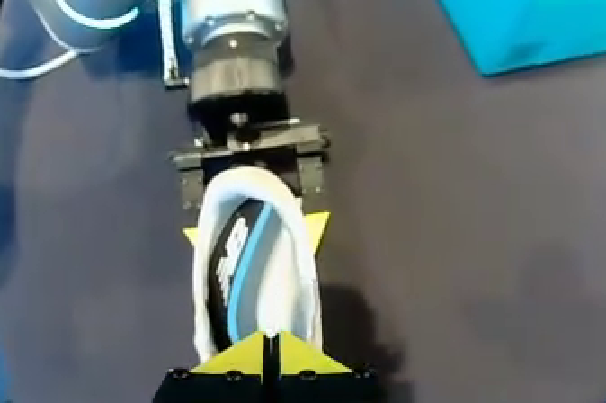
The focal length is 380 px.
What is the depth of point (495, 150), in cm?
33.7
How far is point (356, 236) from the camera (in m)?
0.339
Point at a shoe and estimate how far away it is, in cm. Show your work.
Location: (254, 259)
Edge pixels: (193, 266), (314, 259)
Size in the image = √((314 - 193)² + (266 - 259)²) = 121 px
Physical size ≈ 8.7 cm
Distance from the camera = focal length × physical size / size in the image = 380 × 8.7 / 121 = 27.3 cm
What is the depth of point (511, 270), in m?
0.310
